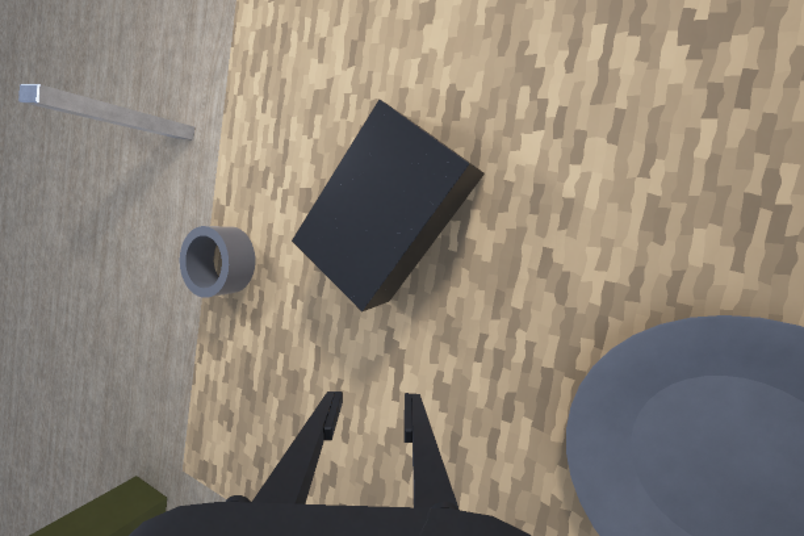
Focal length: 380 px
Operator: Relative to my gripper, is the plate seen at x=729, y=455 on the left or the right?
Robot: right
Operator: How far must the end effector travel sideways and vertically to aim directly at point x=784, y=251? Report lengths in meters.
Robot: 0.328 m right; 0.011 m up
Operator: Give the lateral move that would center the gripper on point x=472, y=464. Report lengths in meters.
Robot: 0.086 m right
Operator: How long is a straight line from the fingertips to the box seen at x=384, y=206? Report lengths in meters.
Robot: 0.285 m
